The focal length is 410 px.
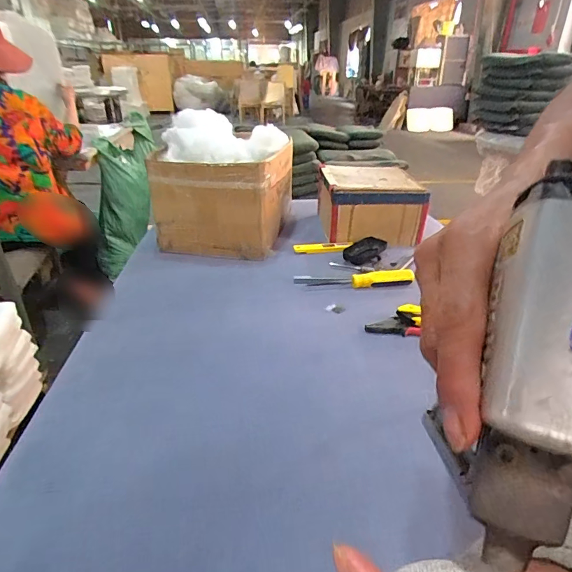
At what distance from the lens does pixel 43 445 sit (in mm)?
443

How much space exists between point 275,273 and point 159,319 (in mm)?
239

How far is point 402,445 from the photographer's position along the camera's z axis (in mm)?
432

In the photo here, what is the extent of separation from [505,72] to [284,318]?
7.027 ft

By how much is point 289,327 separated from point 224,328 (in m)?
0.099

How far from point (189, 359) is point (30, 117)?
4.871ft

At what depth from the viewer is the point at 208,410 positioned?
478 millimetres

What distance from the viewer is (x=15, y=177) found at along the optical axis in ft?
5.150

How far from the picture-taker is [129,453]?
1.377ft

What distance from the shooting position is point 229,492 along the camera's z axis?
1.280 ft

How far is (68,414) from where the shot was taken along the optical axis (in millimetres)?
484

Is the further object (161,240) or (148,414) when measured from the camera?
(161,240)

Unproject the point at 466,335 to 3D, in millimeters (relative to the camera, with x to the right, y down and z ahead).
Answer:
(67, 18, 153)

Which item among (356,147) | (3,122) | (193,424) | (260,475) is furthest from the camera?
(356,147)

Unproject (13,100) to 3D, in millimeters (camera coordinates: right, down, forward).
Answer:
(-995, -678, 1503)

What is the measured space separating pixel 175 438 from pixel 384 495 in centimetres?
22.1

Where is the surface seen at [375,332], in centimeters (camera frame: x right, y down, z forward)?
(13.6, 7.0, 62.1)

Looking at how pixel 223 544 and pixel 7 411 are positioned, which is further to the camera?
pixel 7 411

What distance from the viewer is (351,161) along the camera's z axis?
244.6 centimetres

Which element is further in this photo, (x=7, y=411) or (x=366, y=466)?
(x=7, y=411)

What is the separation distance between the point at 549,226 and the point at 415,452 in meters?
0.345

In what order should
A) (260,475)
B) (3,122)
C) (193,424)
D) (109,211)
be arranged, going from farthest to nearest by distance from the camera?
(109,211) → (3,122) → (193,424) → (260,475)

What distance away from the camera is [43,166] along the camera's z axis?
1633 mm
